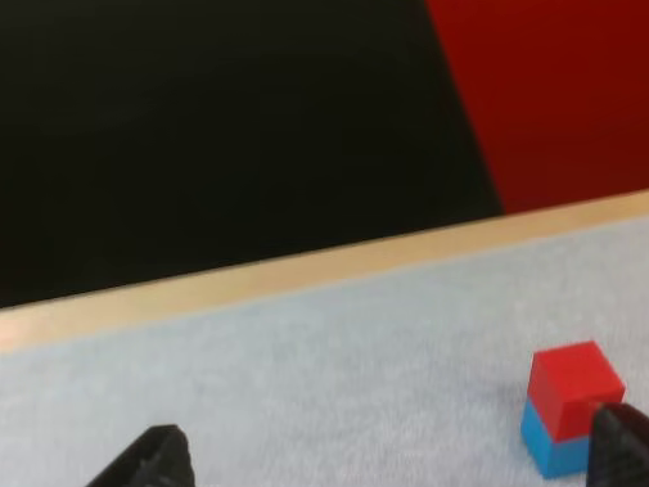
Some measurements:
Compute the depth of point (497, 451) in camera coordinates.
Roughly 0.515m from the viewpoint.
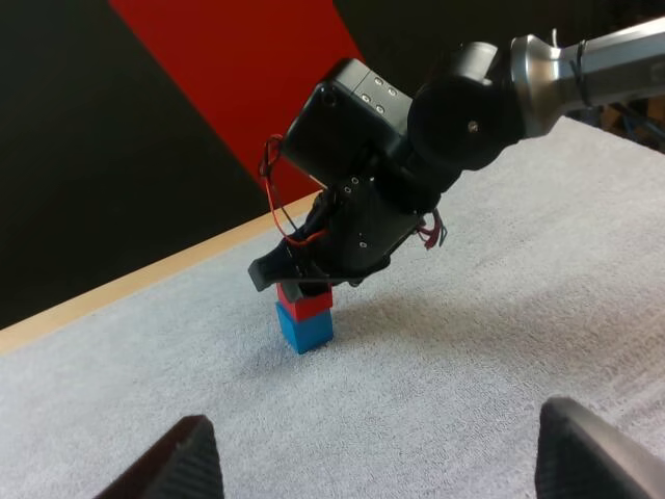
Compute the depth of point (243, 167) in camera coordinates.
Roughly 1.126m from the viewpoint.
